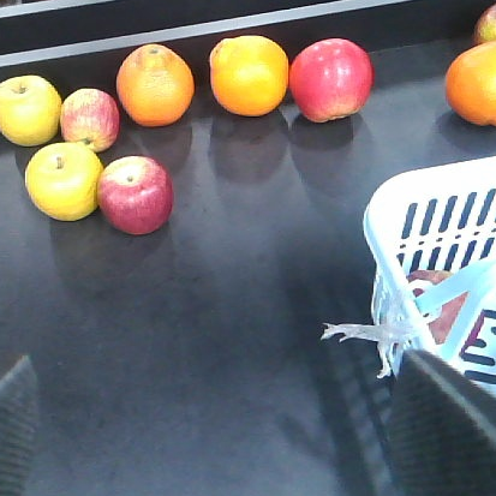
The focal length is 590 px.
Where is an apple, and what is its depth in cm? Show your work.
Location: (333, 71)
Edges: (292, 92), (371, 66)
Apparent span = √((371 - 292)² + (92 - 66)²) = 83 px
Actual span ≈ 9.0 cm
Depth = focal length · actual span / apparent span = 590 · 9.0 / 83 = 64.0 cm
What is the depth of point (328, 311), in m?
0.561
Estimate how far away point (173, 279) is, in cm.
59.3
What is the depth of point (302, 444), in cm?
48.8
